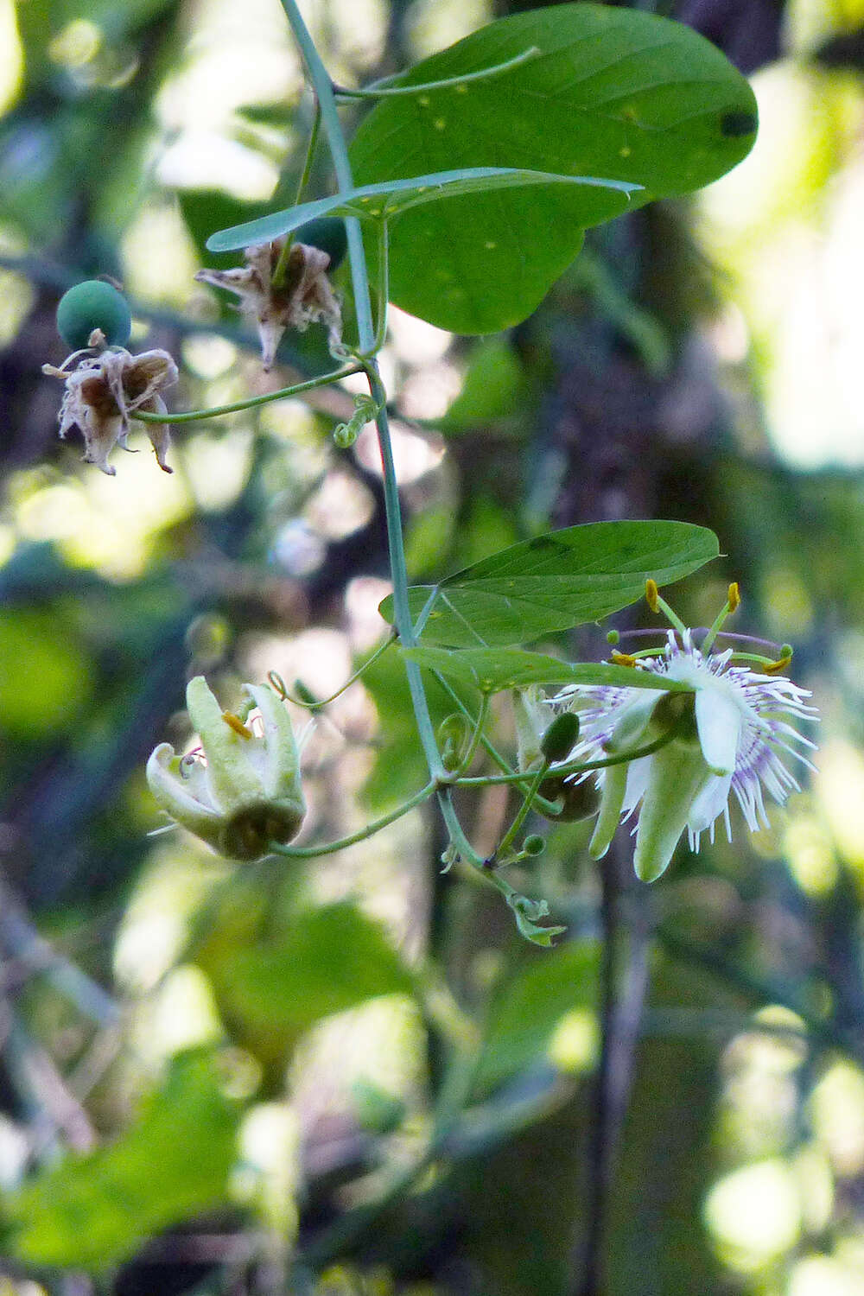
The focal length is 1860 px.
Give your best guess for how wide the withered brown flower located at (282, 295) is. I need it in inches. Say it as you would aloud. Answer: One inch.
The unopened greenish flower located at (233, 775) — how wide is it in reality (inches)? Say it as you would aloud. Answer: One inch.
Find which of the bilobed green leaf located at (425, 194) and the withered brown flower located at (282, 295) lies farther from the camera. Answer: The withered brown flower.
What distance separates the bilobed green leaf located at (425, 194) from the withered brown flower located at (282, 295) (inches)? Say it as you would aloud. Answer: Two inches.
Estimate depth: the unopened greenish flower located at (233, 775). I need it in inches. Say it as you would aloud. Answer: Eleven inches.
